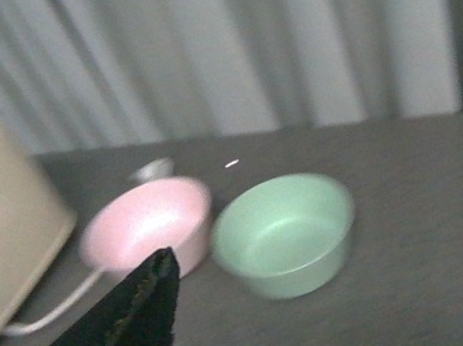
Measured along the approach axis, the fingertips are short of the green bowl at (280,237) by 29.3cm.
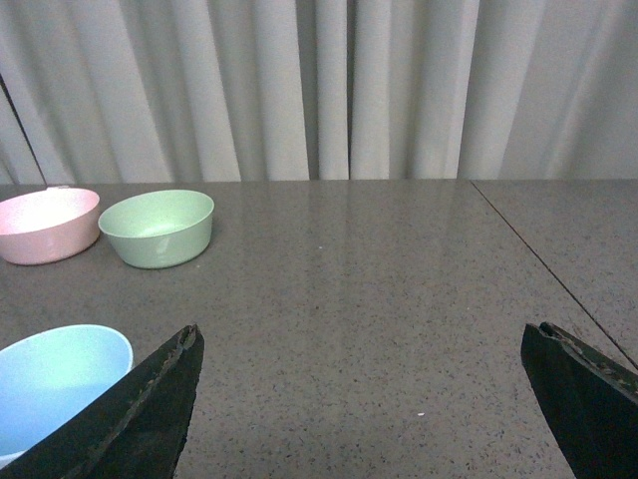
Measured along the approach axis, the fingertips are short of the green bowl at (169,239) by 25.6cm.
